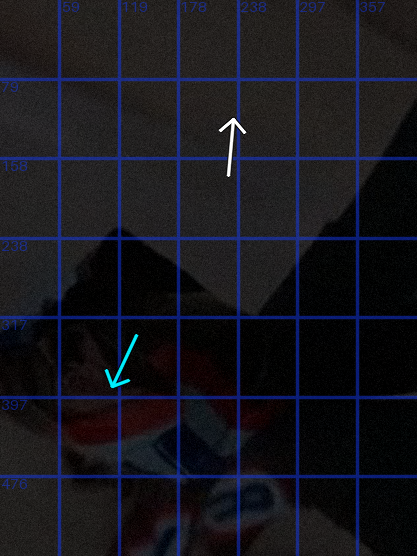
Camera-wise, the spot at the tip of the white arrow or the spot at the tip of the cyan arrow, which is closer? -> The spot at the tip of the cyan arrow is closer to the camera.
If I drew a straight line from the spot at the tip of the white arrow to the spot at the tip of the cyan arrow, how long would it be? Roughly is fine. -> Around 25 centimeters.
